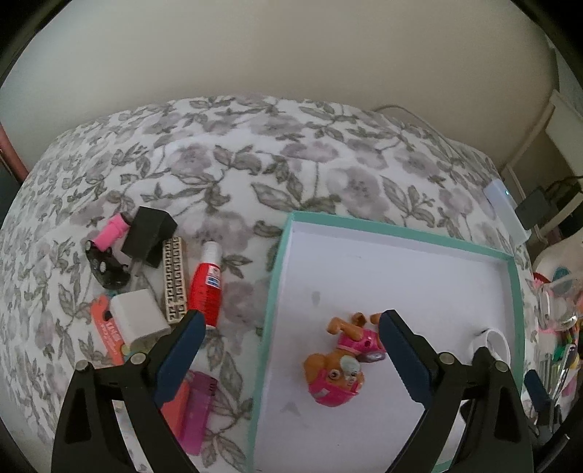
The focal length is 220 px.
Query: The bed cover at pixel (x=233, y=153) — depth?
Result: It's about 10.1 inches away.
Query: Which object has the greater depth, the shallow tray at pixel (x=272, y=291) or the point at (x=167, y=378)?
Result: The shallow tray at pixel (x=272, y=291) is the more distant one.
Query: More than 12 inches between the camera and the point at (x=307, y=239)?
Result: no
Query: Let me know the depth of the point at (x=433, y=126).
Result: It's 13.3 inches away.
